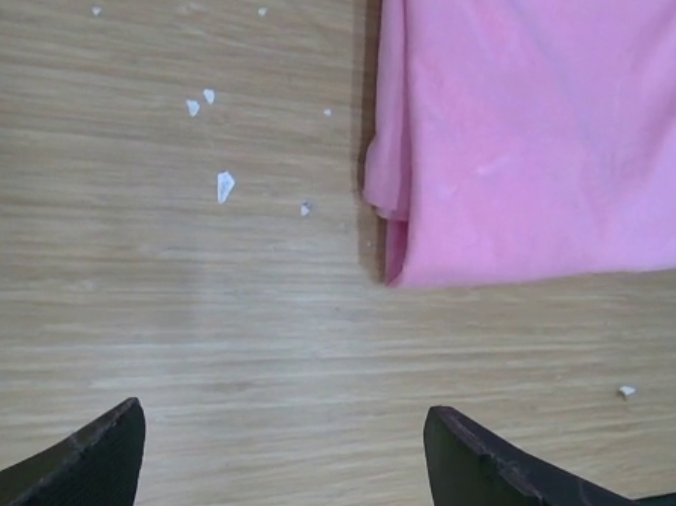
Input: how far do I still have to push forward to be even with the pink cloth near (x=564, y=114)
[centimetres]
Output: 23.9 cm
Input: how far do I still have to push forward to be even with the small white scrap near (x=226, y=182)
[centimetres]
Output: 18.1 cm
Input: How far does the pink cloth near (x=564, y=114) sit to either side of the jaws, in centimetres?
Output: Right 15.8 cm
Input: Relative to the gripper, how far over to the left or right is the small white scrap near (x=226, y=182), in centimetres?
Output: Left 3.5 cm
